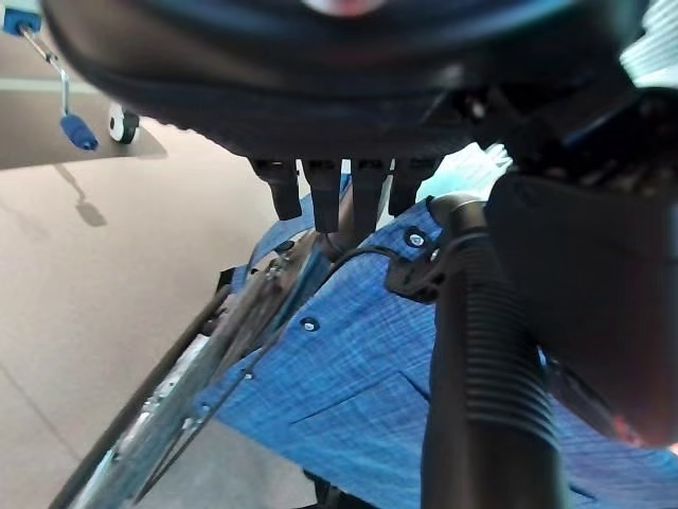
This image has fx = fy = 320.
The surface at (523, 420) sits 6.4cm from the camera.
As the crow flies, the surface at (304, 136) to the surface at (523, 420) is 7.4cm.
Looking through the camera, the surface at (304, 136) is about 7.0cm away.
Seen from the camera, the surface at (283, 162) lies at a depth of 11.2cm.
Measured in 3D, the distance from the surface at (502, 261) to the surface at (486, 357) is 2.2cm.
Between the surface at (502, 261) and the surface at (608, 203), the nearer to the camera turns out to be the surface at (608, 203).
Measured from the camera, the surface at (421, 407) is 30.4cm away.
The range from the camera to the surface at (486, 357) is 7.3cm.
